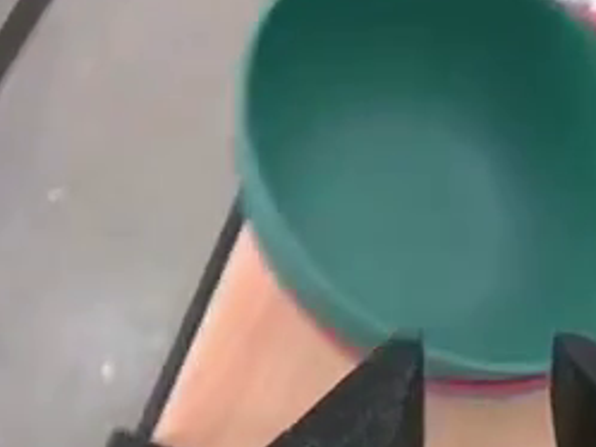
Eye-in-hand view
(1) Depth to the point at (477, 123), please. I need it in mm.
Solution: approx. 288 mm
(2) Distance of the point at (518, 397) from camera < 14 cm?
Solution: nope
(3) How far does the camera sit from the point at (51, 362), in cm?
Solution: approx. 145.0 cm
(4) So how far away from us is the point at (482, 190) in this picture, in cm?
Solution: approx. 28.7 cm
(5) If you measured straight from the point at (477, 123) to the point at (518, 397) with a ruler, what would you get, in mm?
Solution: approx. 114 mm
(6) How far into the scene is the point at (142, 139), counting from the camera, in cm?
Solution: approx. 157.9 cm
